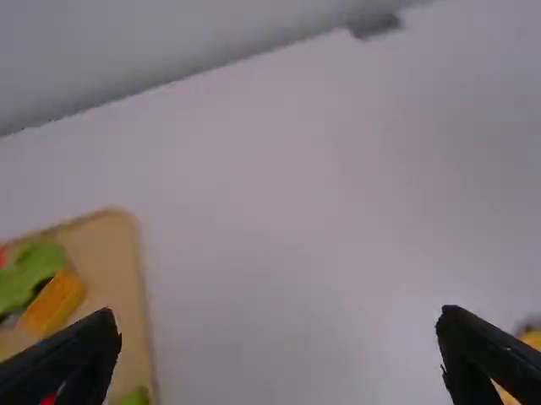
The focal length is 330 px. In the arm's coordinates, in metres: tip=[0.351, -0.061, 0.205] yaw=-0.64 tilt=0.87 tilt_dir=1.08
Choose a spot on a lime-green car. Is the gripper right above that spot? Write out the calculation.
Lime-green car: pixel (38, 259)
Spot straight below the gripper: (323, 338)
Error right in the picture ≈ -0.307 m
Error up in the picture ≈ 0.082 m
Picture right, in the arm's axes = (cos(yaw), sin(yaw)) = (cos(-0.64), sin(-0.64)) = (0.802, -0.597)
Picture up, in the arm's axes = (-sin(yaw), cos(yaw)) = (0.597, 0.802)
Move = error right * picture right + error up * picture up = -0.307 * (0.802, -0.597) + 0.082 * (0.597, 0.802) = (-0.197, 0.249) m
New position = tip + move = (0.351, -0.061) + (-0.197, 0.249) = (0.154, 0.188) m
Length of the move = sqrt((-0.197)^2 + 0.249^2) = 0.318 m
Lined up (within 0.02 m)? 0.318 >= 0.02, so no
